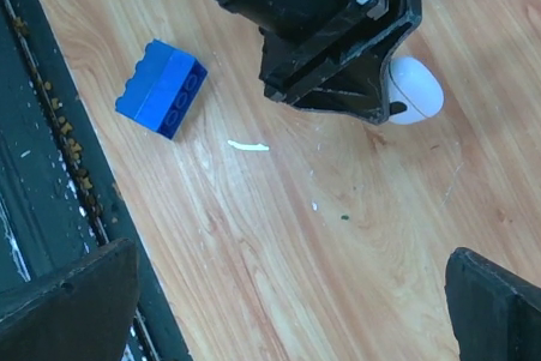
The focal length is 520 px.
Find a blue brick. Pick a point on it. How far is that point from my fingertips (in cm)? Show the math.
Where the fingertips would meet: pixel (290, 253), depth ≈ 14.9 cm
Blue brick: pixel (169, 73), depth ≈ 38.9 cm
Forward = object depth − fingertip depth = 38.9 − 14.9 = 24.0 cm
Right of the fingertips ≈ -10.1 cm
Down from the fingertips ≈ -10.7 cm
Straight-line distance = √(forward² + right² + down²) = √(24.0² + (-10.1)² + (-10.7)²) = 28.2 cm
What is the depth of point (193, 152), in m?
0.415
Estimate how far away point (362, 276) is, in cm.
39.3
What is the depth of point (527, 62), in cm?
39.7
